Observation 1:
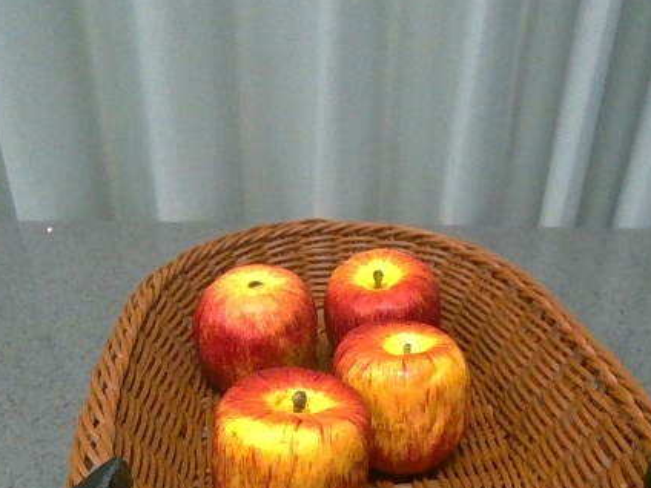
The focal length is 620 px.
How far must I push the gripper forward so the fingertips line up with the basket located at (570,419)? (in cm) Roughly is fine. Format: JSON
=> {"estimate_cm": 15}
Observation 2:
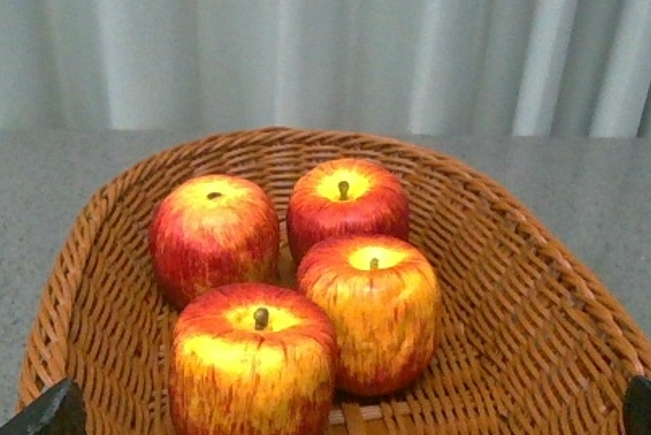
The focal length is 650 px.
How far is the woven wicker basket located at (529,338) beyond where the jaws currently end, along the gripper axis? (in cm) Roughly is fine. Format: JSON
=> {"estimate_cm": 16}
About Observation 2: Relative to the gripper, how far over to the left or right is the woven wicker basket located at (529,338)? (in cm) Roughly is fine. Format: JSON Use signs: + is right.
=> {"right_cm": 10}
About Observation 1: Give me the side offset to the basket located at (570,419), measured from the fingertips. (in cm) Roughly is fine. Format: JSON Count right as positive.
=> {"right_cm": 11}
